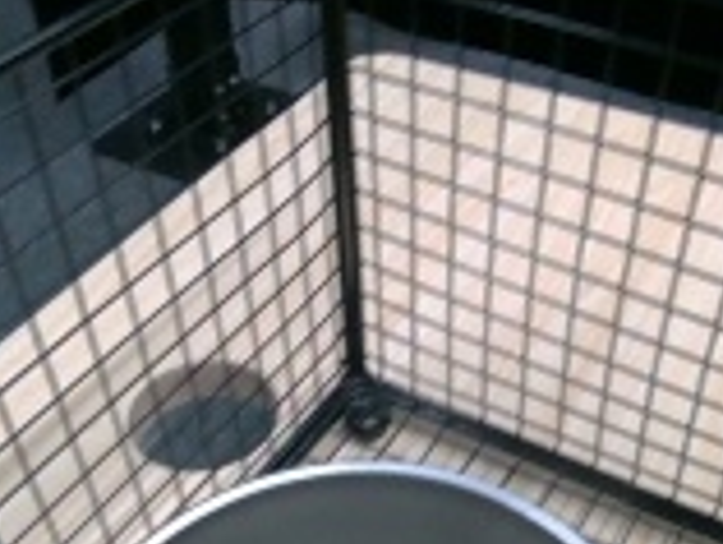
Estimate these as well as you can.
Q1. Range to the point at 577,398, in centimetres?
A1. About 33.1 centimetres.

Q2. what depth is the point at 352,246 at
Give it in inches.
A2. 11.8 inches from the camera.

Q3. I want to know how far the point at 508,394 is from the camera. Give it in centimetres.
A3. I'd say 33.4 centimetres.

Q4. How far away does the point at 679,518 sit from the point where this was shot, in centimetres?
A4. Depth: 28.4 centimetres.

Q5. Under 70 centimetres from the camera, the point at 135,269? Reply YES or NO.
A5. YES.

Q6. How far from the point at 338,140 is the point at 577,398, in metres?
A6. About 0.124 metres apart.

